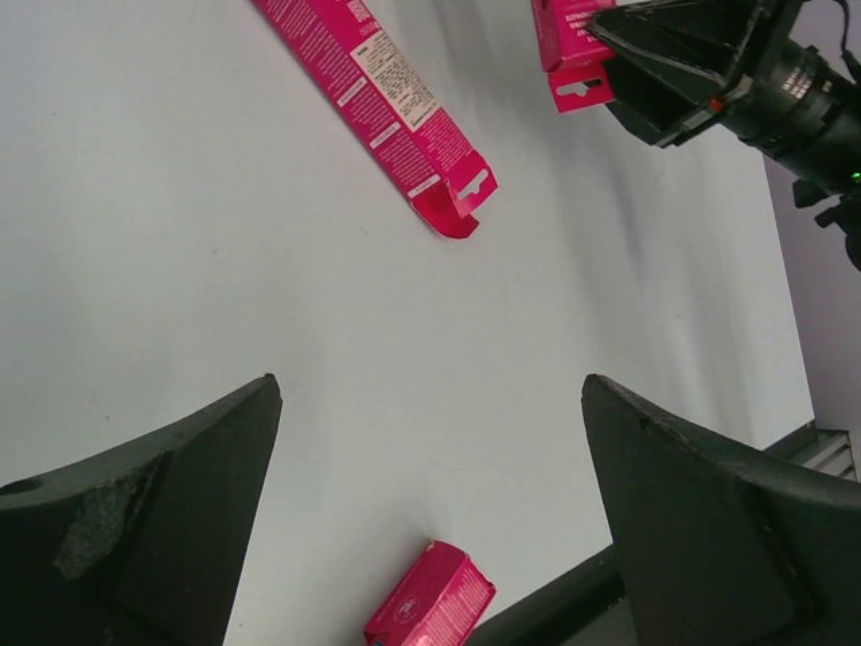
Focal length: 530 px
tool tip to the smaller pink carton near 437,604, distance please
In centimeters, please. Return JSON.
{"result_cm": 18.3}
